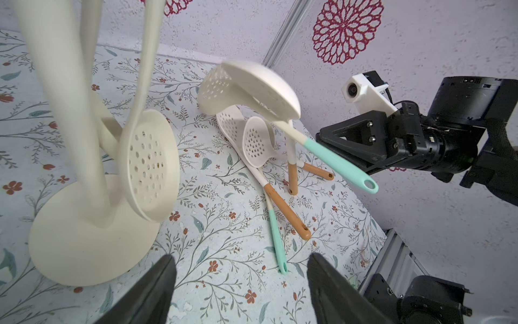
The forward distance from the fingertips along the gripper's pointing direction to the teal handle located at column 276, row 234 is 19.6 cm.
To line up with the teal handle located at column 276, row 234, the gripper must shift right.
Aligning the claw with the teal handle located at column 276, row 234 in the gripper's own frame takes 5.9 cm to the right and 19.7 cm down.
